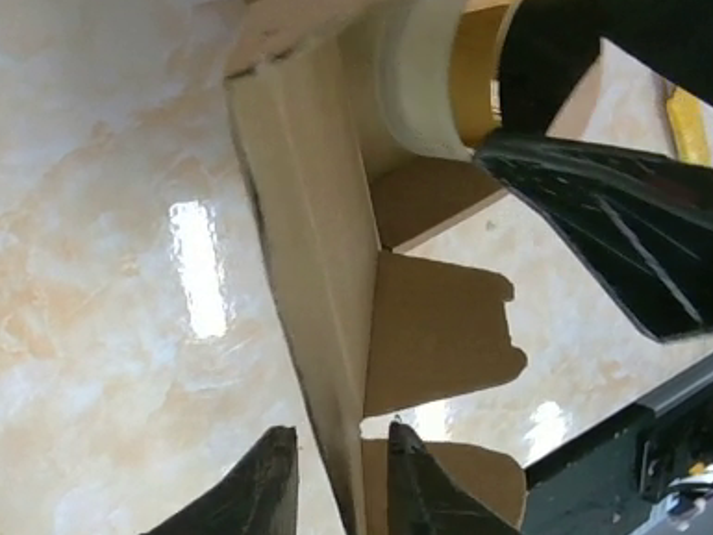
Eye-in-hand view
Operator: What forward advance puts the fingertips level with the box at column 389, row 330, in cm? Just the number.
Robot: 7.0
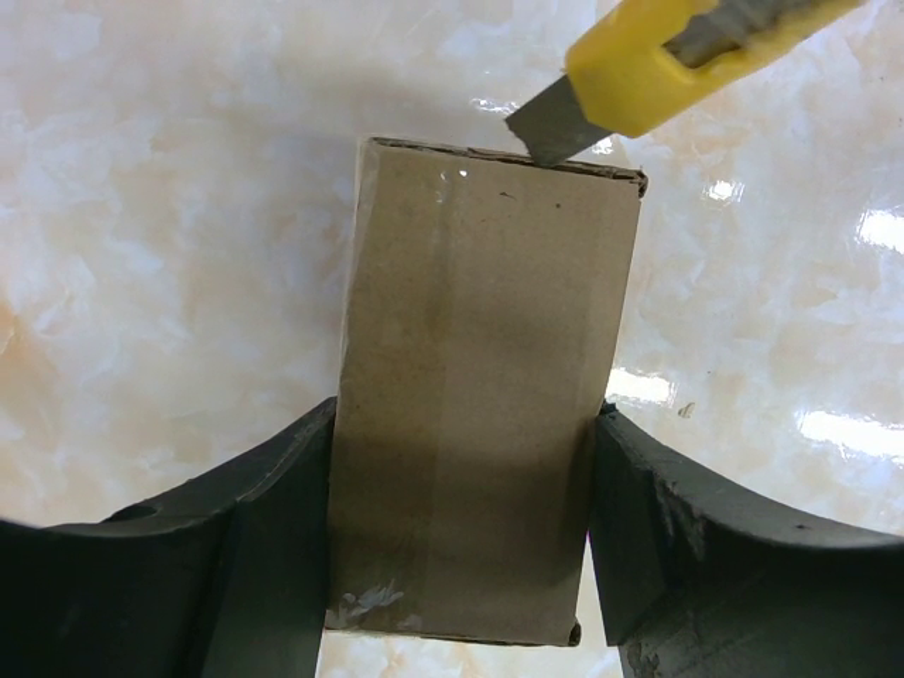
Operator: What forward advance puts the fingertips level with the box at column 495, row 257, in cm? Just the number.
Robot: 0.6
